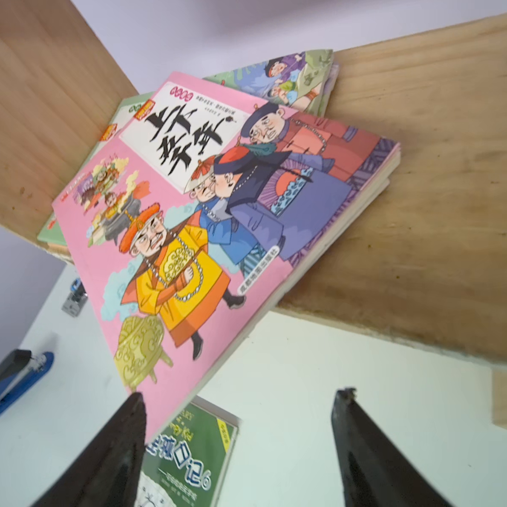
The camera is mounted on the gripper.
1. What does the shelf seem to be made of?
The shelf seems to be made of wood.
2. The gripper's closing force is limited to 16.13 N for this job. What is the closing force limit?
The closing force limit is 16.13 N.
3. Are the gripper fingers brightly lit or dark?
Dark, nearly black
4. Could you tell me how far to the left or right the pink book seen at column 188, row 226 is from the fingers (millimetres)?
Probably 29 millimetres left.
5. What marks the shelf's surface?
Wood grain with small dark specks
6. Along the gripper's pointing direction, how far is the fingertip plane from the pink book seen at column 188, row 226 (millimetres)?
93 millimetres.
